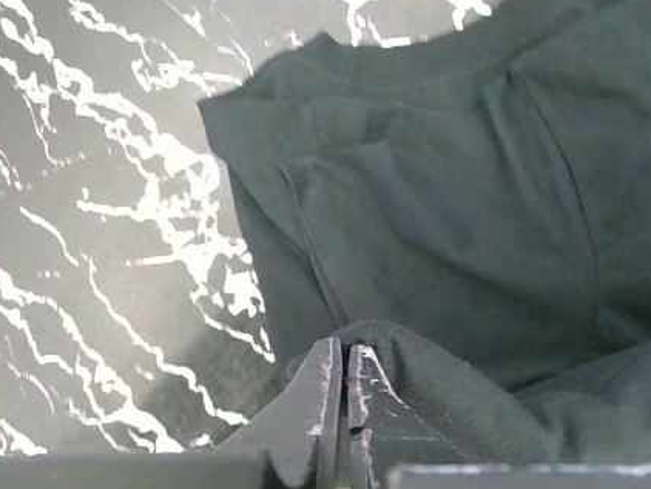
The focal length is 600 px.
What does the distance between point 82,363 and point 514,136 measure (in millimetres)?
289

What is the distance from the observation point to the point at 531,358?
1.039 feet

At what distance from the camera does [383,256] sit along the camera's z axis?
1.132 feet

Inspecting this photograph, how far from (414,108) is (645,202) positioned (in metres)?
0.141

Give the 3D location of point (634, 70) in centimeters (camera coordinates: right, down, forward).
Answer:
(17.7, -10.0, 34.0)

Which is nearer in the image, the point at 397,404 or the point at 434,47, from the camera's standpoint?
the point at 397,404

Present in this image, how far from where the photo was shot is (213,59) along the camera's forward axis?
386 millimetres

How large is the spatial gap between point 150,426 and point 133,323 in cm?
6.2

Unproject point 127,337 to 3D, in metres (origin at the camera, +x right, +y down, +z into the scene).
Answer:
(-0.119, 0.056, 0.363)

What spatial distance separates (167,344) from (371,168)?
15.9 cm

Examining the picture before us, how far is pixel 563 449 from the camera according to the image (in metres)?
0.261

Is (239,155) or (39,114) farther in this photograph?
(39,114)

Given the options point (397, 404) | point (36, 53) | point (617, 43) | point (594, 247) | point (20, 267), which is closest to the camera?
point (397, 404)

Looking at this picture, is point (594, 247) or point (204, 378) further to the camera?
point (204, 378)

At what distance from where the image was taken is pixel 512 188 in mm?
340

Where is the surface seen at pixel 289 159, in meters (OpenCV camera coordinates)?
(-0.021, -0.050, 0.366)

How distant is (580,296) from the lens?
0.317 meters

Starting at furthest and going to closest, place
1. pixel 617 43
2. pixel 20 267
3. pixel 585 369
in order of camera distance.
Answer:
pixel 20 267 → pixel 617 43 → pixel 585 369

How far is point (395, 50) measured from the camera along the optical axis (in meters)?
0.367

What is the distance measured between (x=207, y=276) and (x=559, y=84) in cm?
23.4

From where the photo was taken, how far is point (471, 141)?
0.349m

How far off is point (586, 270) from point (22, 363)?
33.8 centimetres

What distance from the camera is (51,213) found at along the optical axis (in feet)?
1.266
